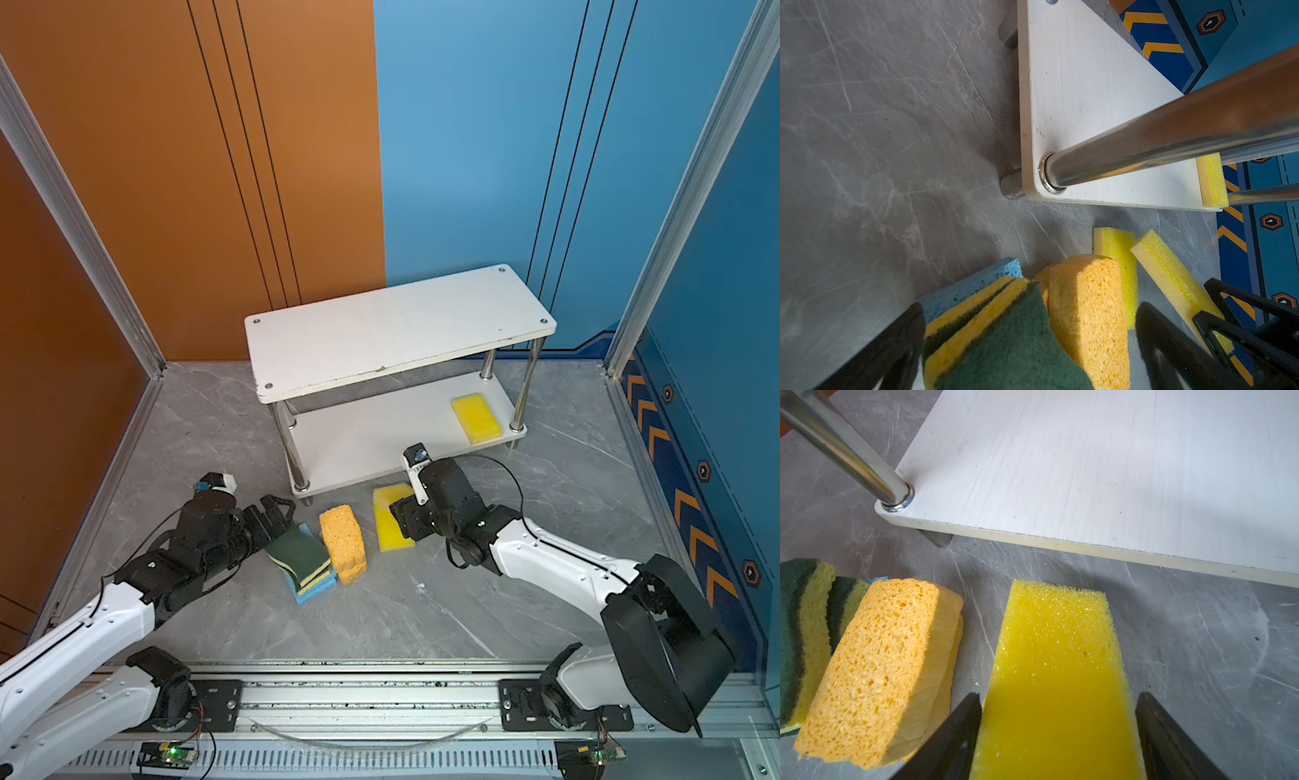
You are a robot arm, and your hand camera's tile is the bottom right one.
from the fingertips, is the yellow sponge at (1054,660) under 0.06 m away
Yes

